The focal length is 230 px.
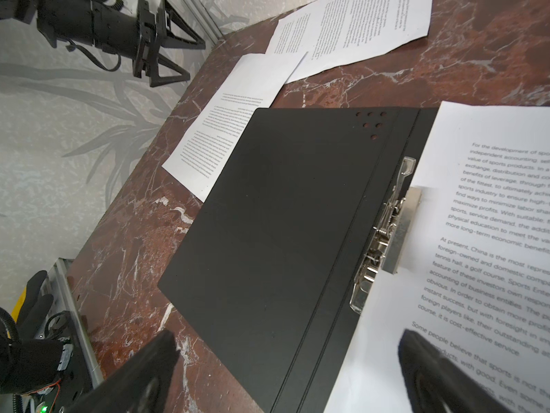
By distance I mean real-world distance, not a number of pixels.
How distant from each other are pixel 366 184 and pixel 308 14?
1.328ft

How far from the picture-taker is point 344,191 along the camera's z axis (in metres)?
0.242

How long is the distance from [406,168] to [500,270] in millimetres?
97

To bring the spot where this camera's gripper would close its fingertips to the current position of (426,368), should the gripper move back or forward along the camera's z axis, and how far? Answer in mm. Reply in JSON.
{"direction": "back", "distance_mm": 21}

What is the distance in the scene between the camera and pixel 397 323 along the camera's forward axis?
0.547 ft

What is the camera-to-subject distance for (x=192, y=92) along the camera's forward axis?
24.21 inches

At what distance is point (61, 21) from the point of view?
0.330m

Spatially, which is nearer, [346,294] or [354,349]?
[354,349]

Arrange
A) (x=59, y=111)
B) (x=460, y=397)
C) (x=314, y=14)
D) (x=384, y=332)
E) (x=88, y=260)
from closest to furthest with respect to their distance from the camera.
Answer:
(x=460, y=397) < (x=384, y=332) < (x=314, y=14) < (x=88, y=260) < (x=59, y=111)

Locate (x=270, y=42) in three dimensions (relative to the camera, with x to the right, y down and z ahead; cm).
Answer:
(-0.9, -32.5, 49.6)

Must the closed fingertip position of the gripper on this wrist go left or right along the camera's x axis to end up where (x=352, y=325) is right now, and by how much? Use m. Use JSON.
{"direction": "right", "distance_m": 0.060}

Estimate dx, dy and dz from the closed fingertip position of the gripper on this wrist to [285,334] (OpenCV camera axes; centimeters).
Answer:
(0.7, 5.8, 11.8)

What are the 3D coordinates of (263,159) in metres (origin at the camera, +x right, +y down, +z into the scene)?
(-0.016, -0.064, 0.338)

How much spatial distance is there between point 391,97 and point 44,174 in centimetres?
72.5

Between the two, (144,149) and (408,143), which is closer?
(408,143)

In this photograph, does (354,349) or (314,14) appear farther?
(314,14)

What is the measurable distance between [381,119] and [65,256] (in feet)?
2.525

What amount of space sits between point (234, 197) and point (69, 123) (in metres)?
0.510

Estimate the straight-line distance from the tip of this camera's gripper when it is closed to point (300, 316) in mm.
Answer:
127

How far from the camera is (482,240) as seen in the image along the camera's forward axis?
161mm

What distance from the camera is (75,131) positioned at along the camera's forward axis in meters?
0.576

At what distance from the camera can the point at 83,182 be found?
0.608 meters

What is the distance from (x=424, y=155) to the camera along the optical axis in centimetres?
20.9

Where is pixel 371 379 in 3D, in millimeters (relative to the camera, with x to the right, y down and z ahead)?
(69, 115, 161)

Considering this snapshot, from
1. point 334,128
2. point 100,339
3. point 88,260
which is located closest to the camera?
point 334,128

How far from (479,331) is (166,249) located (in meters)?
0.380

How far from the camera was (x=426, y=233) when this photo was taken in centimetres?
18.2
